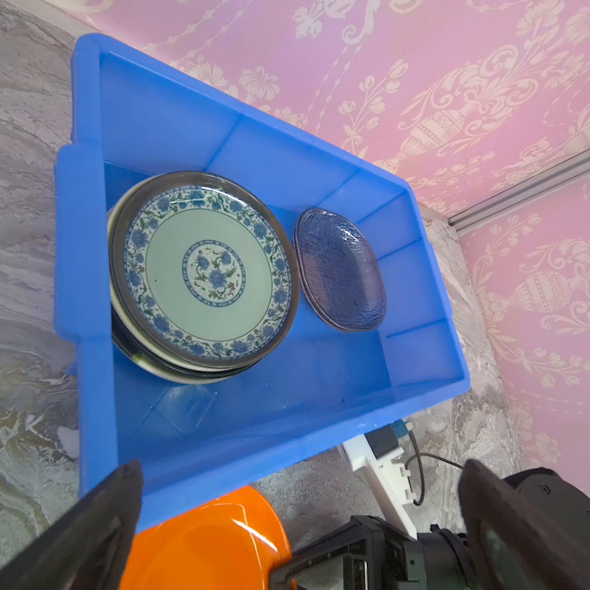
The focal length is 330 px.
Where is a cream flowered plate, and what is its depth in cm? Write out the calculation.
Position in the image: (203, 265)
Edge pixels: (201, 172), (209, 370)
Size in pixels = sqrt((209 - 201)^2 + (370 - 172)^2) = 198 px
Real size: about 15.1 cm
Depth = focal length * real size / size in pixels = 330 * 15.1 / 198 = 25.2 cm
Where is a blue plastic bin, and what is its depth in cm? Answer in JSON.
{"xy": [305, 373], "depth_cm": 33.4}
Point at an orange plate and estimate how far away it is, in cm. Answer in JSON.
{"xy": [220, 545], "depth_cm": 23.4}
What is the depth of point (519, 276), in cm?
72.1
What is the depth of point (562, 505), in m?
0.211
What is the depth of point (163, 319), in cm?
23.2
